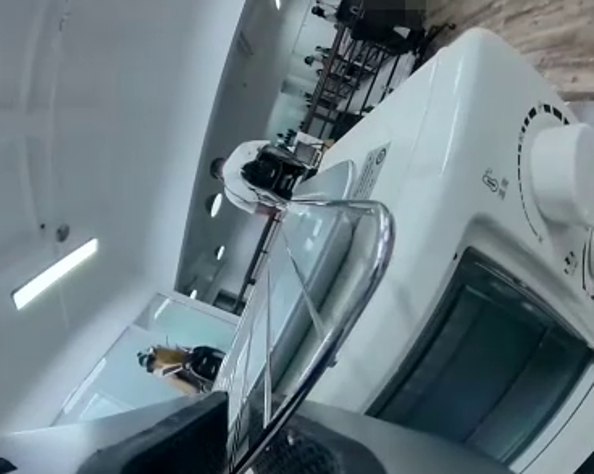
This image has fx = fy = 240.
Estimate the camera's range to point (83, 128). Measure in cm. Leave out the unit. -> 230.6
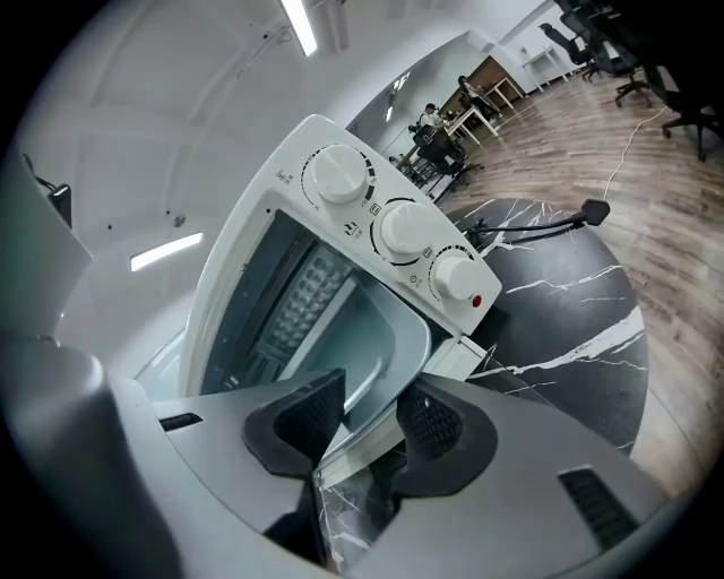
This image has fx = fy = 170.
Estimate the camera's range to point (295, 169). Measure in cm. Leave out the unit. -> 10.0
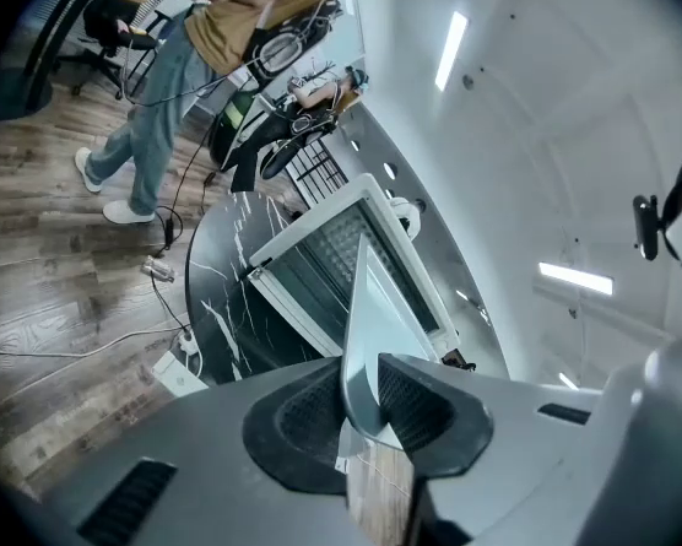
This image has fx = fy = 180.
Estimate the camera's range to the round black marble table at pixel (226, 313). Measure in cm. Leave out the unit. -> 25.1
